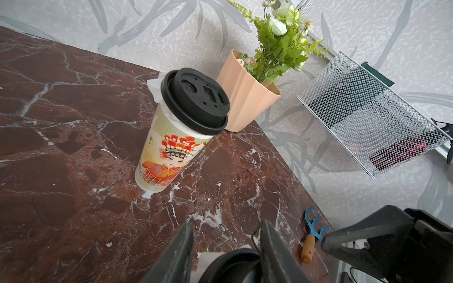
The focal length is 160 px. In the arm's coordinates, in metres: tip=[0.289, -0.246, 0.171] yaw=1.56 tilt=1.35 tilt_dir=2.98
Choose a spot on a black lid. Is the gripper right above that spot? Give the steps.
Black lid: pixel (195, 98)
Spot straight below the gripper: (142, 281)
Error right in the image ≈ -0.037 m (measured in the arm's xy plane; from this camera angle, the point appears right of the landing spot)
Error up in the image ≈ 0.116 m
Image right, in the arm's axes = (cos(yaw), sin(yaw)) = (cos(1.56), sin(1.56)) = (0.011, 1.000)
Image up, in the arm's axes = (-sin(yaw), cos(yaw)) = (-1.000, 0.011)
Move = error right * image right + error up * image up = -0.037 * (0.011, 1.000) + 0.116 * (-1.000, 0.011) = (-0.116, -0.036) m
New position = tip + move = (0.289, -0.246) + (-0.116, -0.036) = (0.173, -0.282) m
Distance to move = sqrt((-0.116)^2 + (-0.036)^2) = 0.121 m
Lined up (within 0.02 m)? 0.121 >= 0.02, so no
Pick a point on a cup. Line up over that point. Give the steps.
Cup: pixel (191, 118)
Spot straight below the gripper: (142, 281)
Error right in the image ≈ -0.034 m (measured in the arm's xy plane; from this camera angle, the point appears right of the landing spot)
Error up in the image ≈ 0.098 m
Image right, in the arm's axes = (cos(yaw), sin(yaw)) = (cos(1.56), sin(1.56)) = (0.011, 1.000)
Image up, in the arm's axes = (-sin(yaw), cos(yaw)) = (-1.000, 0.011)
Move = error right * image right + error up * image up = -0.034 * (0.011, 1.000) + 0.098 * (-1.000, 0.011) = (-0.098, -0.033) m
New position = tip + move = (0.289, -0.246) + (-0.098, -0.033) = (0.191, -0.279) m
Distance to move = sqrt((-0.098)^2 + (-0.033)^2) = 0.103 m
Lined up to begin with (within 0.02 m)? 0.103 >= 0.02, so no
